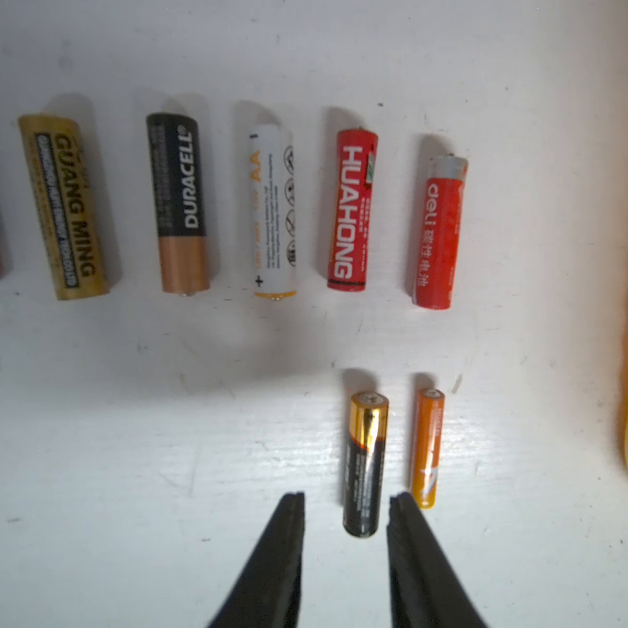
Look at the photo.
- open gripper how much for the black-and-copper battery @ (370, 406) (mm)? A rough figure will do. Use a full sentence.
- A gripper closing on the black-and-copper battery @ (370, 406) needs an opening of about 14 mm.
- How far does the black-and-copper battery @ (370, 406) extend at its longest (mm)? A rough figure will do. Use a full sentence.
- At its longest, the black-and-copper battery @ (370, 406) measures roughly 50 mm.
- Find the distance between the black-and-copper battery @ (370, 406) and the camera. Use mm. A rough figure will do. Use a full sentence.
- Measured from the camera, the black-and-copper battery @ (370, 406) is 123 mm away.
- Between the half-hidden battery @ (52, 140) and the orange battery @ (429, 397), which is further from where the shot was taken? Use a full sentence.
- Of the orange battery @ (429, 397) and the half-hidden battery @ (52, 140), the one sitting further away is the orange battery.
